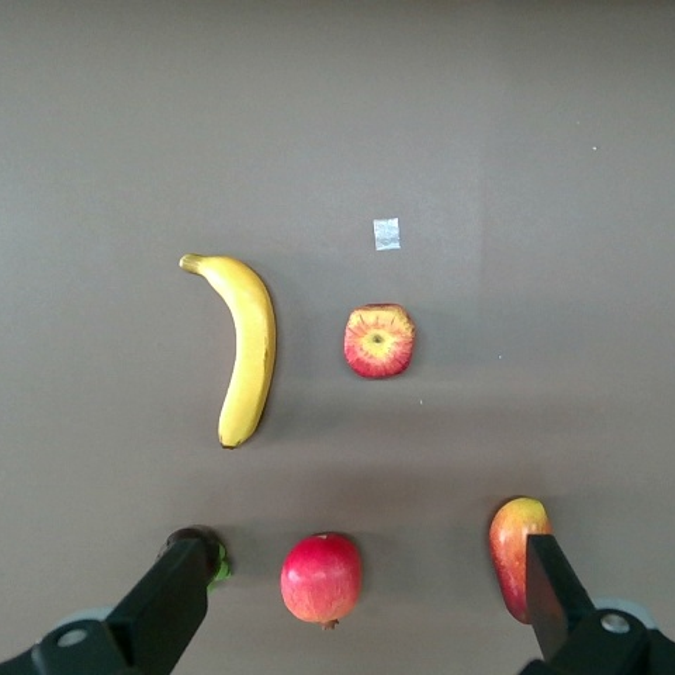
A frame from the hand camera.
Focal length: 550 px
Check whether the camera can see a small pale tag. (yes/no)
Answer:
Yes.
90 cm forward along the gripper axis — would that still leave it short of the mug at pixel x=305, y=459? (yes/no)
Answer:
I can't find the mug in this picture.
